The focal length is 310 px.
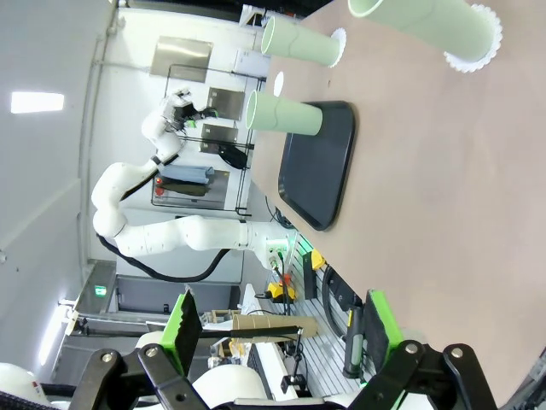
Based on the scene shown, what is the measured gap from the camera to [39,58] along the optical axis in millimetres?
1894

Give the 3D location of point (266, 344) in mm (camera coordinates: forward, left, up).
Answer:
(1142, 29, -513)

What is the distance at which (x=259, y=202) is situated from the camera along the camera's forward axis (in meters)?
4.123

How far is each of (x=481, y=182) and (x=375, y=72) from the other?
29.4 cm

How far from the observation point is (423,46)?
36.7 centimetres

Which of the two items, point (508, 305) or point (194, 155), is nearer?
point (508, 305)

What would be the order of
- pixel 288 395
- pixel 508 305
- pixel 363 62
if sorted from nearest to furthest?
pixel 508 305, pixel 363 62, pixel 288 395

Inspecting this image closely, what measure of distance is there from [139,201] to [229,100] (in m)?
1.962

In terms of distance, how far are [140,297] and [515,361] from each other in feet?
17.878

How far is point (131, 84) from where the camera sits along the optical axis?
12.226 feet

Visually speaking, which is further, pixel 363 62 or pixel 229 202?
pixel 229 202

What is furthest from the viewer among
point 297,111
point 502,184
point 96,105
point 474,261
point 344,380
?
point 96,105

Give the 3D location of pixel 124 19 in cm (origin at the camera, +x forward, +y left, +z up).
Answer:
(336.5, 209.4, 271.1)

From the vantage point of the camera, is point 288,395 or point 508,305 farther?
point 288,395

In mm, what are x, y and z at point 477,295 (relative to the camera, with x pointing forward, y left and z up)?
(275, -218, -88)

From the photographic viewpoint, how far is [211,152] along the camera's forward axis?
429.2 cm

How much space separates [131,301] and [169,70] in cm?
379.6

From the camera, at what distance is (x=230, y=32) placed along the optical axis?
390.4 cm

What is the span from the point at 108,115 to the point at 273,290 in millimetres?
3900

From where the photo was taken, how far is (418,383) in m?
0.088

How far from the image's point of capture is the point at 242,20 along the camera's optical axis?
10.464 feet

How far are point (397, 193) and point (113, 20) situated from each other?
182.91 inches

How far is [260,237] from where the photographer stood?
1116 millimetres
